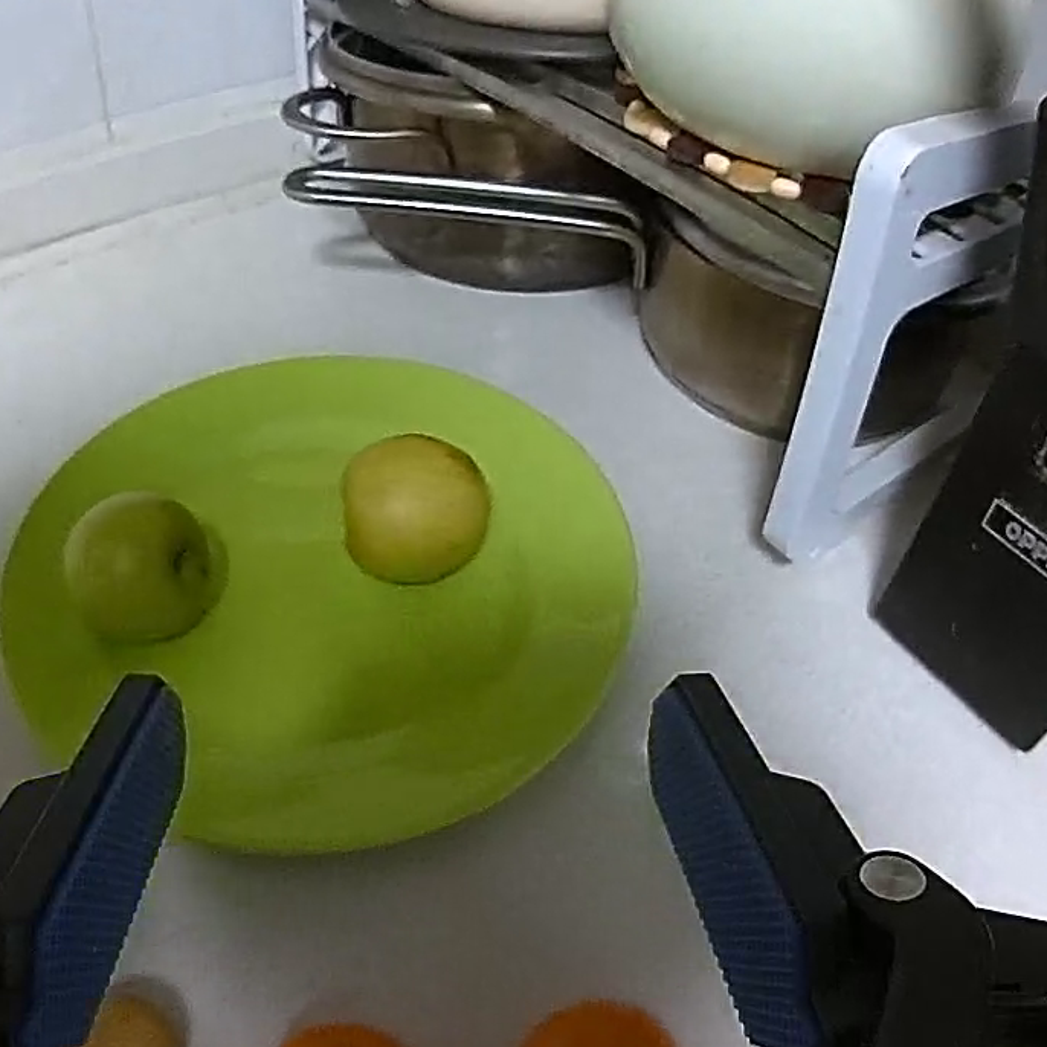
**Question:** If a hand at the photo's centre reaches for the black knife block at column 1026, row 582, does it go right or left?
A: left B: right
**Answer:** B

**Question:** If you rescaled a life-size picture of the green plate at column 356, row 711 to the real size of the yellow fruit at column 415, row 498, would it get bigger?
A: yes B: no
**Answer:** B

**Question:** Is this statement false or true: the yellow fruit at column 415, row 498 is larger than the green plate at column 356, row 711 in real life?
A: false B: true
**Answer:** A

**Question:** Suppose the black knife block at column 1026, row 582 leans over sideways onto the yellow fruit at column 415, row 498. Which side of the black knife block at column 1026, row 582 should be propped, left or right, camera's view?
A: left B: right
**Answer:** A

